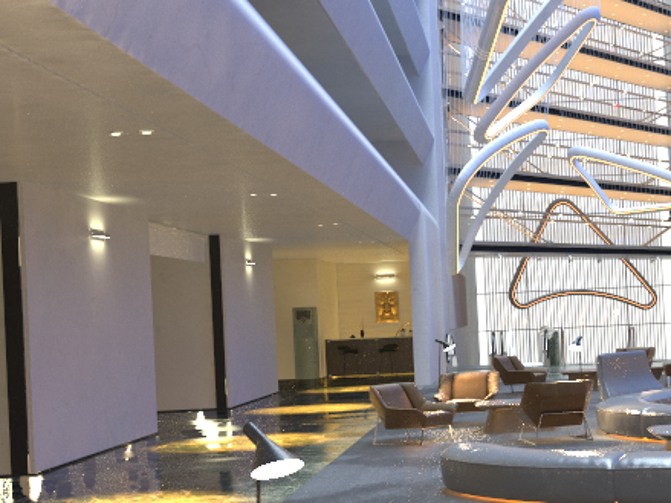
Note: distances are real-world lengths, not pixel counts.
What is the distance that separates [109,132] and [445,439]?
699cm

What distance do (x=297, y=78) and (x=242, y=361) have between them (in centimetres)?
1484

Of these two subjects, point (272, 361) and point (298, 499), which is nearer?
point (298, 499)

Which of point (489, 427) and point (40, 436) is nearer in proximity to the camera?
point (40, 436)

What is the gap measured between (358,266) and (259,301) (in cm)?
1345

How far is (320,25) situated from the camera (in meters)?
23.7

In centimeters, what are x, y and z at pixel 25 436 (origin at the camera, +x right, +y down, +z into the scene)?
(-358, 217, 1633)

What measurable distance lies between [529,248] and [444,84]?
23.4ft

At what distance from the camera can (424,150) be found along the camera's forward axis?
37.9 meters

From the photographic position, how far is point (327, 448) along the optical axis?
689 inches

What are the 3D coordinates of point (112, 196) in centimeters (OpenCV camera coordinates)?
(-297, -73, 1888)

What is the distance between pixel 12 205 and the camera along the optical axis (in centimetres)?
1647

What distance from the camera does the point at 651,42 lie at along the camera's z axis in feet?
184

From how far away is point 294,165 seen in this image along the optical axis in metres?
16.0

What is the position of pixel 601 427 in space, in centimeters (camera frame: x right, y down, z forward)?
(340, 226, 1708)

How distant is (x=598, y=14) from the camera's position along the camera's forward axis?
2979cm

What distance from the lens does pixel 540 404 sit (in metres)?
16.3

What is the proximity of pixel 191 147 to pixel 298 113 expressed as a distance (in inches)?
57.5

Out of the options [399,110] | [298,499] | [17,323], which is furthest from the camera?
[399,110]

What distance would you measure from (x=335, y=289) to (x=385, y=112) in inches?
422

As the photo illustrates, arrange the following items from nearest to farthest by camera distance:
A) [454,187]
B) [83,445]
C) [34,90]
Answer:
[34,90] < [83,445] < [454,187]

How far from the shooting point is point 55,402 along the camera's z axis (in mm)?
17176

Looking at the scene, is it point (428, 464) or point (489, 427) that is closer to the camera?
point (428, 464)
